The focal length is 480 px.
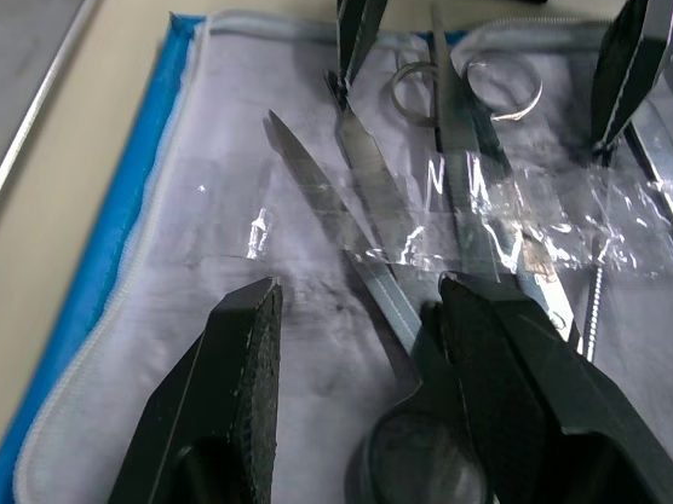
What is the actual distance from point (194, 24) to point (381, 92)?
0.237ft

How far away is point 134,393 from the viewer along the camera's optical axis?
3.96 inches

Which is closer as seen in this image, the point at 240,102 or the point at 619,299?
the point at 619,299

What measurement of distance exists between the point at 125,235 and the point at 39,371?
0.037 metres

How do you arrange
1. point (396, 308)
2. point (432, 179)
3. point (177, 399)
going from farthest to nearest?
1. point (432, 179)
2. point (396, 308)
3. point (177, 399)

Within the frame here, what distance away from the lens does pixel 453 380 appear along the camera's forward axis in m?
0.096

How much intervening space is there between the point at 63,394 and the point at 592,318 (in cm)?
11.9

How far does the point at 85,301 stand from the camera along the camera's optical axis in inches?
4.41

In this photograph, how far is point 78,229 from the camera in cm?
12.7

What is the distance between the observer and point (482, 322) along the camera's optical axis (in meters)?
0.080

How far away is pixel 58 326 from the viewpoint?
10.9 cm

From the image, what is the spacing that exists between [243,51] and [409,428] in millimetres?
134

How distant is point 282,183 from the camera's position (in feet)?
0.432

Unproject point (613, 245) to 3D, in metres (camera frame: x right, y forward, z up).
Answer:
(0.070, 0.122, 0.002)

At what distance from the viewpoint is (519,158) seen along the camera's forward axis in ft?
0.452

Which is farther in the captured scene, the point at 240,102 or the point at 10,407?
the point at 240,102

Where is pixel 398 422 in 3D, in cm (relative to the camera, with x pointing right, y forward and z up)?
(1.2, 9.3, -3.3)

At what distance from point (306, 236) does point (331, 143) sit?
1.30 inches

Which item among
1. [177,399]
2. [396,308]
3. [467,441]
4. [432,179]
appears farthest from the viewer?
[432,179]

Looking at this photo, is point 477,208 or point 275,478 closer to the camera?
point 275,478

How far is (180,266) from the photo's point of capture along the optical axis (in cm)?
11.8

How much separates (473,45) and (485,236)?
0.080 m

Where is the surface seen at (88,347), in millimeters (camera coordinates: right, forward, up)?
(-55, 104, -21)
